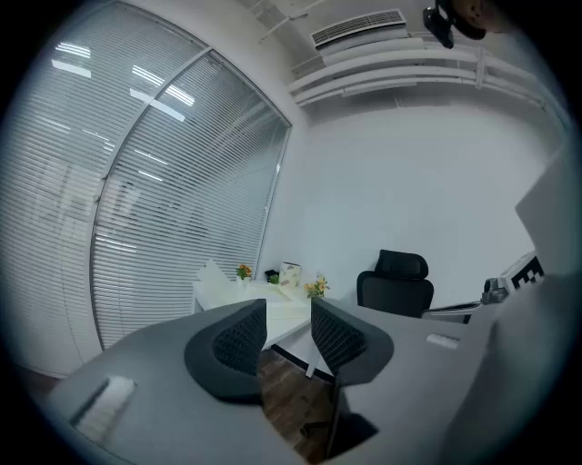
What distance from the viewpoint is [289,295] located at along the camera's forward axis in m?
0.692

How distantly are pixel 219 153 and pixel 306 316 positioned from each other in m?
1.060

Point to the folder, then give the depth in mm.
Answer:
(218, 277), 625 mm

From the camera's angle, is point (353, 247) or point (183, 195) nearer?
point (183, 195)

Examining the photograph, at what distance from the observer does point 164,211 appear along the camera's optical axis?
0.556 meters

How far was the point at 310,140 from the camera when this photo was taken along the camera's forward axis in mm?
1463

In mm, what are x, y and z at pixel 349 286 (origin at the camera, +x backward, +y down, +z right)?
(-911, 396, 427)

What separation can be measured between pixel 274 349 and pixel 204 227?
123.6 cm

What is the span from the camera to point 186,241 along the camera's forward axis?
67.1cm

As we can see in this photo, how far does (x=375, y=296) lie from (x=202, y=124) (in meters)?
1.434

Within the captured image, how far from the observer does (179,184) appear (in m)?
0.603

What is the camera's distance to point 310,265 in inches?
44.50

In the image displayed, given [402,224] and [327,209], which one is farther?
[327,209]

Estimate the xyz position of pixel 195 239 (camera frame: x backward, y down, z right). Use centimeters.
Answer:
(-71.0, 4.3, -56.1)

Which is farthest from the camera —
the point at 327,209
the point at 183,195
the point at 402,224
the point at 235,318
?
the point at 327,209

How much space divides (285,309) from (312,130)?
190.4 centimetres

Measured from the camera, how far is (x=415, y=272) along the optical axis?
0.617m

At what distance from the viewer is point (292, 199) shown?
136.1 cm
